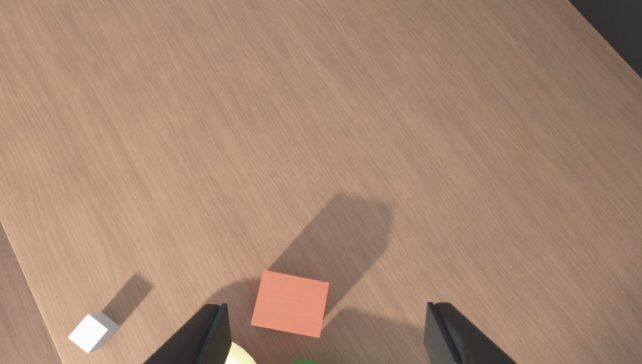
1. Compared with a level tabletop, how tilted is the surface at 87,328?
0 degrees
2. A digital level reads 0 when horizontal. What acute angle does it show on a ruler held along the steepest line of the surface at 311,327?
0 degrees
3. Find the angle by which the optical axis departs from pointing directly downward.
18 degrees
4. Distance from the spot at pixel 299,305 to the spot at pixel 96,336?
20 centimeters
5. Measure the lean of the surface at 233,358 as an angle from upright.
44 degrees
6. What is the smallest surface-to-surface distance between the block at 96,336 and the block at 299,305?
14 centimeters
